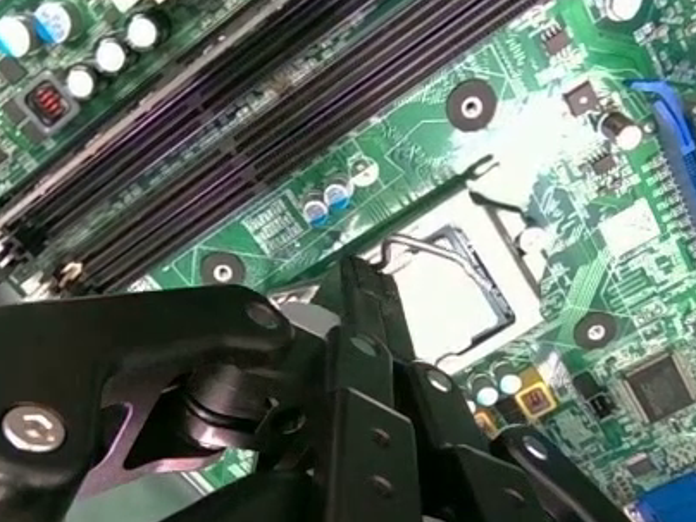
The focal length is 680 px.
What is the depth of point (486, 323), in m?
0.188
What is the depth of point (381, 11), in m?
0.153
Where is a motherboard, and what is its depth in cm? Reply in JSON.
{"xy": [493, 118], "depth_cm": 16.5}
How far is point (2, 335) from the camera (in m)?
0.083
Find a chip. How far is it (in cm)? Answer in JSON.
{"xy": [658, 388], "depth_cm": 20.2}
